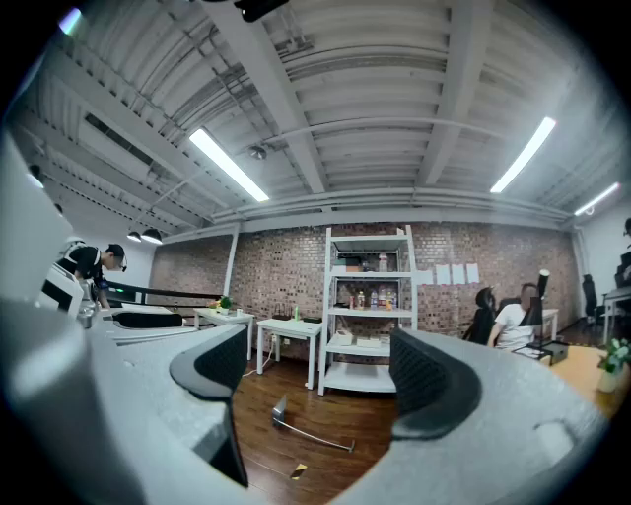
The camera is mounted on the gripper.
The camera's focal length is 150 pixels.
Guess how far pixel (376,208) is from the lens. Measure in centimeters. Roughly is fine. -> 233
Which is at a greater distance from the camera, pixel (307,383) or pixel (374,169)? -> pixel (374,169)
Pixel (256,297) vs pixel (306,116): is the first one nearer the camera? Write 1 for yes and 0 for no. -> 0
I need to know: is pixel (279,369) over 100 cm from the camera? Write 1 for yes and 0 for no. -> 1
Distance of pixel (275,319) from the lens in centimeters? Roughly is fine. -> 207
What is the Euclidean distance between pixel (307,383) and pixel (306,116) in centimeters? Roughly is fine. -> 306
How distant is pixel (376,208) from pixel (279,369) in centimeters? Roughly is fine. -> 293
